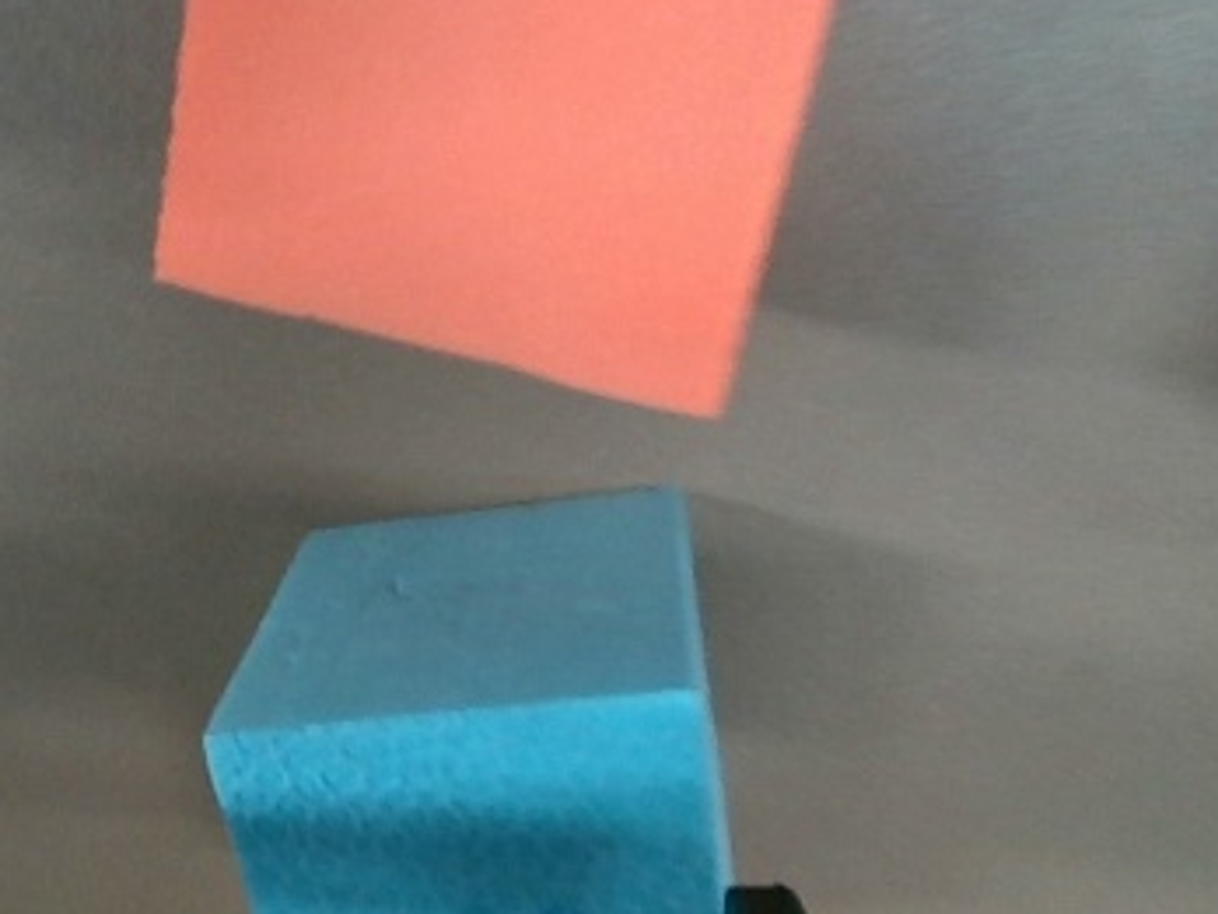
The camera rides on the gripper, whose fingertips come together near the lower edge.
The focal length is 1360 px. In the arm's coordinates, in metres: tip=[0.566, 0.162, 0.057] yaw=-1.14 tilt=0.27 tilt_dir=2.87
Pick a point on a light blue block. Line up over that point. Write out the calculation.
Light blue block: pixel (484, 803)
Spot straight below the gripper: (329, 911)
Offset right in the image ~ 0.019 m
Offset up in the image ~ 0.021 m
Image right, in the arm's axes = (cos(yaw), sin(yaw)) = (cos(-1.14), sin(-1.14)) = (0.418, -0.909)
Image up, in the arm's axes = (-sin(yaw), cos(yaw)) = (0.909, 0.418)
Move = offset right * image right + offset up * image up = 0.019 * (0.418, -0.909) + 0.021 * (0.909, 0.418) = (0.027, -0.008) m
Goal = tip + move = (0.566, 0.162) + (0.027, -0.008) = (0.593, 0.154) m
Length of the move = sqrt(0.027**2 + (-0.008)**2) = 0.028 m
Lined up to begin with (within 0.02 m)? 0.028 >= 0.02, so no
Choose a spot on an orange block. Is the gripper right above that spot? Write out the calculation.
Orange block: pixel (498, 82)
Spot straight below the gripper: (329, 911)
Offset right in the image ~ 0.020 m
Offset up in the image ~ 0.098 m
Image right, in the arm's axes = (cos(yaw), sin(yaw)) = (cos(-1.14), sin(-1.14)) = (0.418, -0.909)
Image up, in the arm's axes = (-sin(yaw), cos(yaw)) = (0.909, 0.418)
Move = offset right * image right + offset up * image up = 0.020 * (0.418, -0.909) + 0.098 * (0.909, 0.418) = (0.097, 0.023) m
Goal = tip + move = (0.566, 0.162) + (0.097, 0.023) = (0.663, 0.185) m
Length of the move = sqrt(0.097**2 + 0.023**2) = 0.100 m
Lined up (within 0.02 m)? 0.100 >= 0.02, so no
